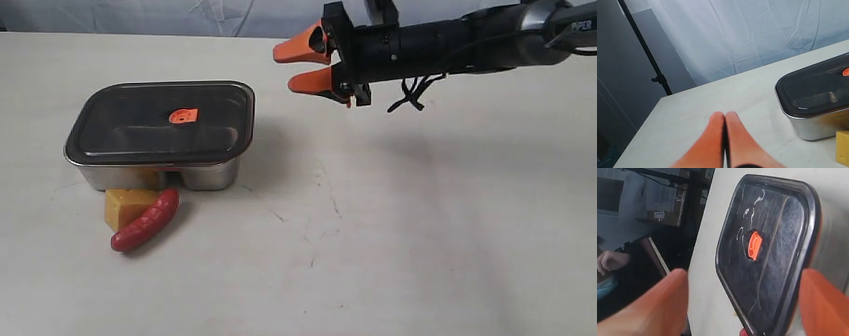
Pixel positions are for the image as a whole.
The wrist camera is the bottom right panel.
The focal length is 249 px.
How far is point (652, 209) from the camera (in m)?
1.904
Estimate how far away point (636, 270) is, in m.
0.953
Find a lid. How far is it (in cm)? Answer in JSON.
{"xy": [780, 226], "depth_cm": 22.8}
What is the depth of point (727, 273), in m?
0.330
